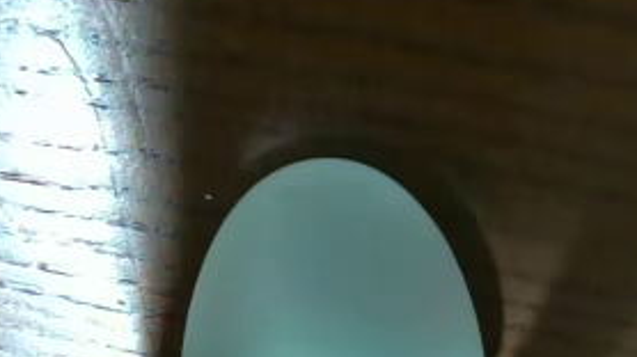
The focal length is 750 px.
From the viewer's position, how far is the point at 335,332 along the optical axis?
2.89 inches

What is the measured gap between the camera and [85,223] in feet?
0.26

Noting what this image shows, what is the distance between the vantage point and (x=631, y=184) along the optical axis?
74 mm

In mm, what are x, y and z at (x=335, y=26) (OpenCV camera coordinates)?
(2, -13, 66)

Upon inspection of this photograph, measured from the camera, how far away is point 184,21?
0.07 m

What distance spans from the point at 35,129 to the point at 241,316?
2.7 cm

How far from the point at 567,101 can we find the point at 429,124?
0.01 m

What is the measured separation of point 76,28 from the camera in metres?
0.07

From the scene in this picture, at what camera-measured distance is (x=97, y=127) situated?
72mm

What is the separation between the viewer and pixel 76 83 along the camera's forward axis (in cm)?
6.9

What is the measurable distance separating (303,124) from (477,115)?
1.6 centimetres

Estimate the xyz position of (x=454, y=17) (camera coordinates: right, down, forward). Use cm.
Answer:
(1.2, -1.4, 6.5)

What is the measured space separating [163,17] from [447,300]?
0.04m

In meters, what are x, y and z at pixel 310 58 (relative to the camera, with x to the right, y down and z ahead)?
(-0.001, -0.011, 0.067)

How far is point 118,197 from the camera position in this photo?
0.08 meters

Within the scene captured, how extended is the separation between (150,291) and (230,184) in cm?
1.8

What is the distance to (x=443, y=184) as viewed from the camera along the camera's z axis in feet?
0.25

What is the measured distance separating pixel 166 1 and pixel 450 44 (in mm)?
25
